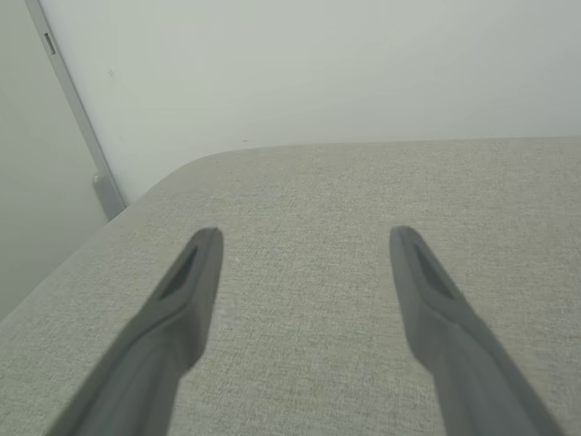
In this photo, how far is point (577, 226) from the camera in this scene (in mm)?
291

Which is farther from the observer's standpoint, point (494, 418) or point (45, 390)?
point (45, 390)

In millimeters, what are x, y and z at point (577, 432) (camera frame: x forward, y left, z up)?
(183, -131, -99)

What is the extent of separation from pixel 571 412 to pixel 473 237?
140 mm

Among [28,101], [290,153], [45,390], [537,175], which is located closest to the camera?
[45,390]

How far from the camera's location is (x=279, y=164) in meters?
0.50

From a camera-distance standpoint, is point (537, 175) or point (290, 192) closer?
point (537, 175)

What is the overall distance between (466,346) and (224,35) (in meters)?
0.73

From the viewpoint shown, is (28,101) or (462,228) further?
(28,101)

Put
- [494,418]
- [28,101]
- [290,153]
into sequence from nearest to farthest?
[494,418], [290,153], [28,101]

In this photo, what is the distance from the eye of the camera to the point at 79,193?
2.993ft

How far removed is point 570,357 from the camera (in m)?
0.21

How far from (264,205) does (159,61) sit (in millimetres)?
503

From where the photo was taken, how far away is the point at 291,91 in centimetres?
72.0

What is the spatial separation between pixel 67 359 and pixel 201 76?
1.919ft

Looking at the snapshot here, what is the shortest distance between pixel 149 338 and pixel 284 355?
189mm

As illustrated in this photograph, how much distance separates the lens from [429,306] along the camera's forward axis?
78mm

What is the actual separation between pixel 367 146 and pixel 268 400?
354 millimetres

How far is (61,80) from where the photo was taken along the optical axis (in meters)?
0.85

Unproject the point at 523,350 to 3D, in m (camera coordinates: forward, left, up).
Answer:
(0.221, -0.127, -0.073)

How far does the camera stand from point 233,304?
0.30 metres

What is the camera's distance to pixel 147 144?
0.91 meters

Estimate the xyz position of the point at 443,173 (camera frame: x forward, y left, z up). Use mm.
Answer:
(401, -149, 44)
